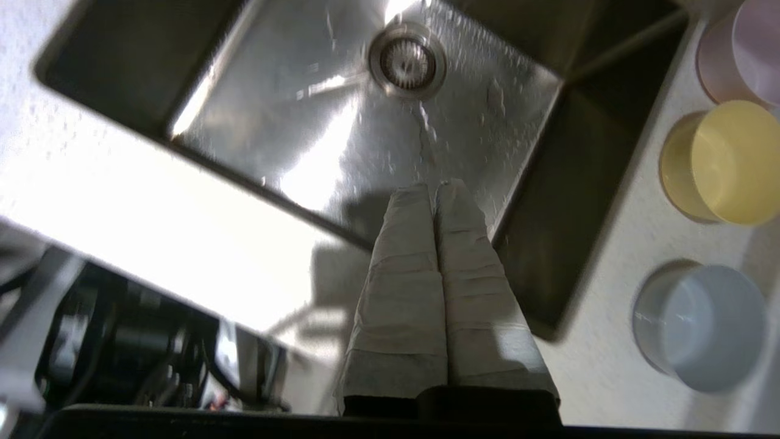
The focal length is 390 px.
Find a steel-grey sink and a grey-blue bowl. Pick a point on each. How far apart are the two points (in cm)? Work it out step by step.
Steel-grey sink: at (341, 115), depth ≈ 57.6 cm
Grey-blue bowl: at (701, 325), depth ≈ 40.3 cm
Offset in the image plane ≈ 47.5 cm
Depth offset = 57.6 − 40.3 = 17.3 cm
Total distance = √(offset in the image plane² + depth offset²) = √(47.5² + 17.3²) = 50.6 cm
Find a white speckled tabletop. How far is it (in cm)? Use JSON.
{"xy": [615, 293], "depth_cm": 39.6}
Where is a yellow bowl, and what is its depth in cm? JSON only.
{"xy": [726, 161], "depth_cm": 40.8}
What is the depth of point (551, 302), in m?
0.417
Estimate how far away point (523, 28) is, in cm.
58.4
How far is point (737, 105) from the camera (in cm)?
38.5
